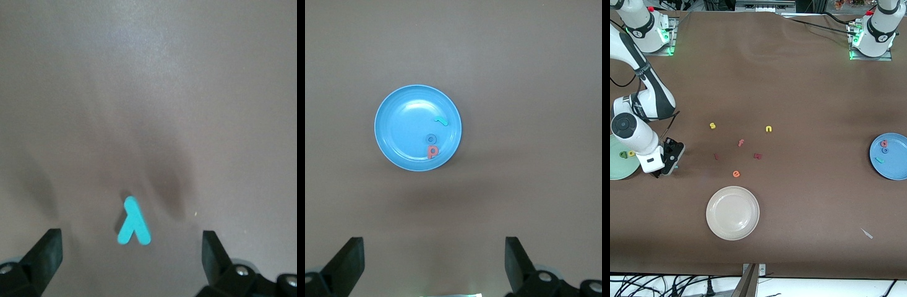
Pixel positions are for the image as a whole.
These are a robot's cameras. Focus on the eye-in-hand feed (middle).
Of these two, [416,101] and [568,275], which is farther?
[568,275]

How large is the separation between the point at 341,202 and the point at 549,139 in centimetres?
53.7

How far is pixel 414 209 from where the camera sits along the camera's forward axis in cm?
60.2

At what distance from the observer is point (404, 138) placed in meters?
0.565

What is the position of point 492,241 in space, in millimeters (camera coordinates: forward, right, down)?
(626, 101, 244)

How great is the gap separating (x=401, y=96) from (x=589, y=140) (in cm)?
46.5

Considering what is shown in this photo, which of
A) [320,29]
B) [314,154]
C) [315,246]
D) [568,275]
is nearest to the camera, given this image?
[320,29]

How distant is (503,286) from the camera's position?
25.56 inches

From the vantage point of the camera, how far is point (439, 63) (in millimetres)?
545

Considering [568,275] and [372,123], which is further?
[568,275]

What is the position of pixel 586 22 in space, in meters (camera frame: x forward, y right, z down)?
(0.542, 0.299, -0.285)

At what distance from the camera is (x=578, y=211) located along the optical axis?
0.622 meters

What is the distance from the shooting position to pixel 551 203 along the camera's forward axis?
2.015ft

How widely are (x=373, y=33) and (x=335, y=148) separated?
28.1cm

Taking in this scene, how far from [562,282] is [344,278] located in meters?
0.106

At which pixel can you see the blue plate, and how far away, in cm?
(399, 129), 56.1 cm

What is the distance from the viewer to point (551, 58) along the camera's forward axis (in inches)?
21.78

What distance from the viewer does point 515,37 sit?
0.542 meters
